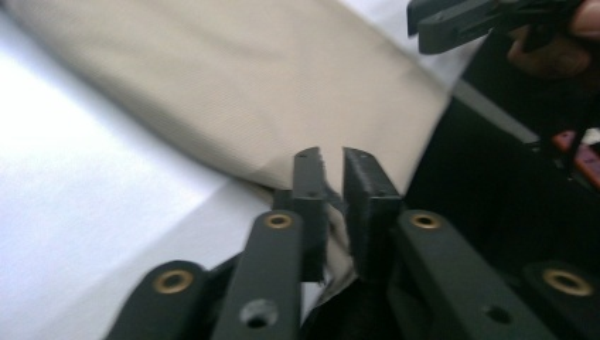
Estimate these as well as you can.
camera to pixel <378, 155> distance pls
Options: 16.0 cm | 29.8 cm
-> 16.0 cm
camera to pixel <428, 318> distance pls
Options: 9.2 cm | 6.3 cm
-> 6.3 cm
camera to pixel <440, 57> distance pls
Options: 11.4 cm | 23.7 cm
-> 23.7 cm
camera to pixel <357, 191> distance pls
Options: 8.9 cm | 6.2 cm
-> 8.9 cm
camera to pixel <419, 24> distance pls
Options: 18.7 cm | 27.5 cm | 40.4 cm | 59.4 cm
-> 18.7 cm
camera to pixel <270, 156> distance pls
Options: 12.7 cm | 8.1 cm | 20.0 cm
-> 12.7 cm
